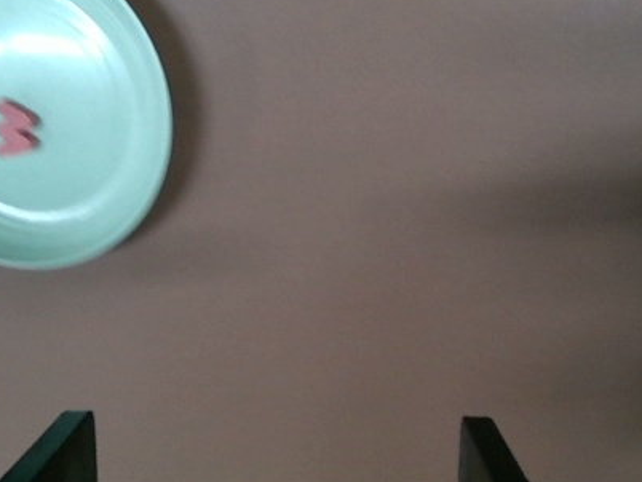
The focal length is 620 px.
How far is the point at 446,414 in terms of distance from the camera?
43.9 cm

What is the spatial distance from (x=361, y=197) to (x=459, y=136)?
7.0 centimetres

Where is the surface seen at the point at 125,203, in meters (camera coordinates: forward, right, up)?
(0.380, -0.121, 0.023)

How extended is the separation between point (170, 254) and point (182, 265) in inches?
0.44

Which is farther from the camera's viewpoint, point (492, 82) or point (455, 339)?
point (455, 339)

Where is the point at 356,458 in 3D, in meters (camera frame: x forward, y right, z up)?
(0.458, 0.026, -0.159)

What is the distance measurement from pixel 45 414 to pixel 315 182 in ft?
0.899

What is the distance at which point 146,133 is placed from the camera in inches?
14.54

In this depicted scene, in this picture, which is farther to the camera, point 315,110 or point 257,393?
point 257,393

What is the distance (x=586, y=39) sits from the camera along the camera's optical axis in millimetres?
344

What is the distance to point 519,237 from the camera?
1.276ft

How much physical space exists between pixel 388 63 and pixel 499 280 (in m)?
0.155

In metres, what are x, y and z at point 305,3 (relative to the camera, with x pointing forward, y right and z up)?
(0.348, -0.009, 0.136)

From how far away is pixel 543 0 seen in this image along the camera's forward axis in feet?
1.111

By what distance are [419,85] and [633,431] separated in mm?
283

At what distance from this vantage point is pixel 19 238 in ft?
1.312

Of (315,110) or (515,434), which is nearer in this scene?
(315,110)

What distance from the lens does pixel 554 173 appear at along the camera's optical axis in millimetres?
373

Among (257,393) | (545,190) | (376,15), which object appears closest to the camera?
(376,15)

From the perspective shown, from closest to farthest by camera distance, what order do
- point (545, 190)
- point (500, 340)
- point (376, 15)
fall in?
1. point (376, 15)
2. point (545, 190)
3. point (500, 340)

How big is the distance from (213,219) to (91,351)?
13.9 centimetres

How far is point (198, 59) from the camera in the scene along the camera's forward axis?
36.4 centimetres

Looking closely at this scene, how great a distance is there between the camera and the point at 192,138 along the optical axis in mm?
381
